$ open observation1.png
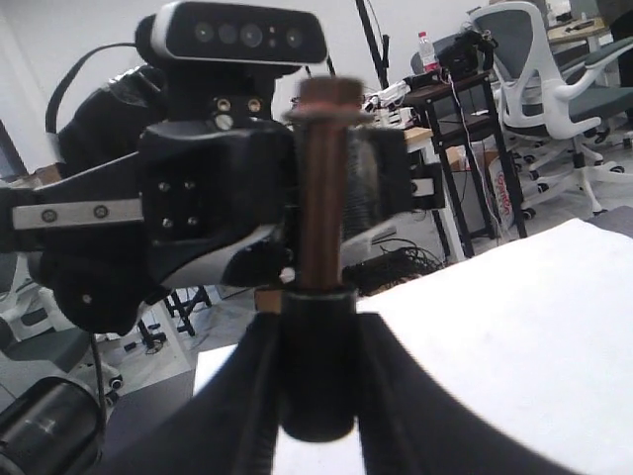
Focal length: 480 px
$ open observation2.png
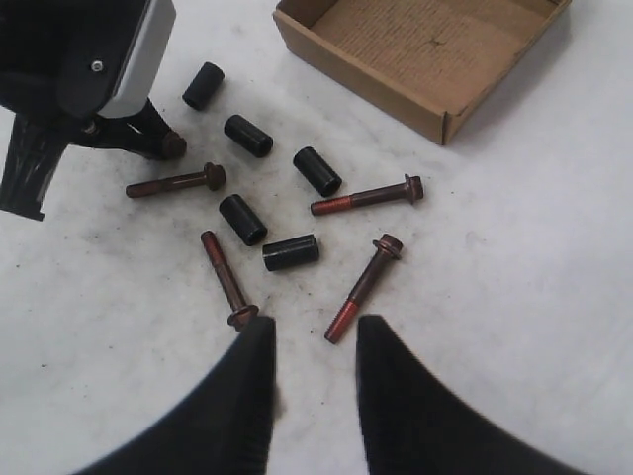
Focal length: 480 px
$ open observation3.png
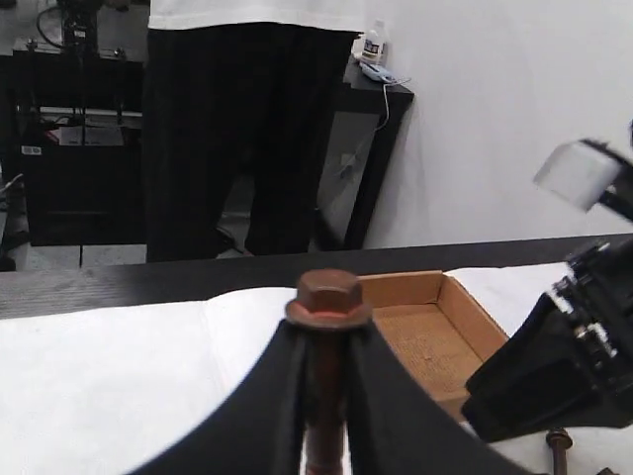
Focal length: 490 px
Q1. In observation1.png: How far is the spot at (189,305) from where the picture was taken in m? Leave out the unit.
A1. 2.67

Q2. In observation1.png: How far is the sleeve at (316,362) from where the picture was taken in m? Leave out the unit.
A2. 0.10

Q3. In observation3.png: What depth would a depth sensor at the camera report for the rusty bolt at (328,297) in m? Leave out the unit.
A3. 0.11

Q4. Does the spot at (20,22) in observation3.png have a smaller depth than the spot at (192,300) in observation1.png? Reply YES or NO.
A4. YES

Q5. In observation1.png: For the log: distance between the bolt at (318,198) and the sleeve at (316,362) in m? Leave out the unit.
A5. 0.04

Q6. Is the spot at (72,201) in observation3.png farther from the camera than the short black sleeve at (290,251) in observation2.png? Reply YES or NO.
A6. YES

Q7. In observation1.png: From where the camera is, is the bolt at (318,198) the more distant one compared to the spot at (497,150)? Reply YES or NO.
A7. NO

